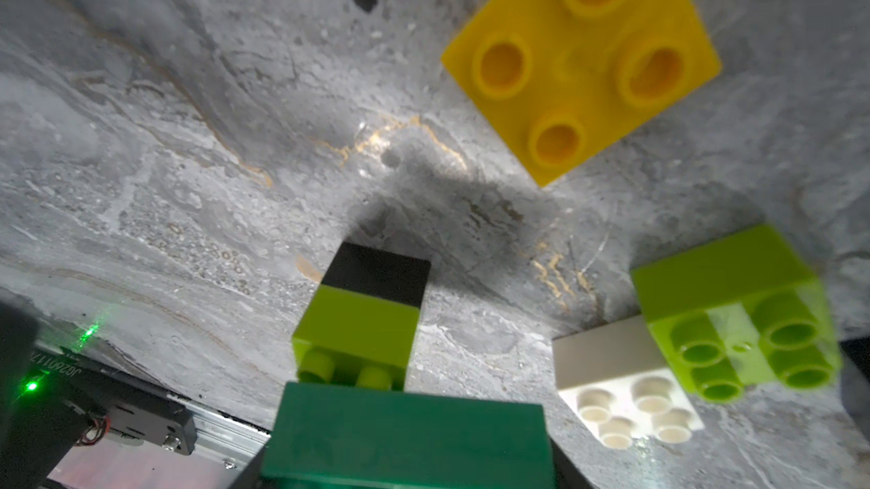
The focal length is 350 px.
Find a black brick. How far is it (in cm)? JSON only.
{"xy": [376, 272], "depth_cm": 10.7}
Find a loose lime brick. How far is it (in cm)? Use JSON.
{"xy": [731, 305], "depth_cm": 7.8}
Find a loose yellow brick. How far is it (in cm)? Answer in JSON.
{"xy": [583, 57], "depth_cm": 5.6}
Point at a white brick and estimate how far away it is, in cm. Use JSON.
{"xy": [623, 380], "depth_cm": 10.2}
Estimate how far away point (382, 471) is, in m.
0.069
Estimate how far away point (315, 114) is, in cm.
9.0
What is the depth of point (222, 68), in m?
0.088
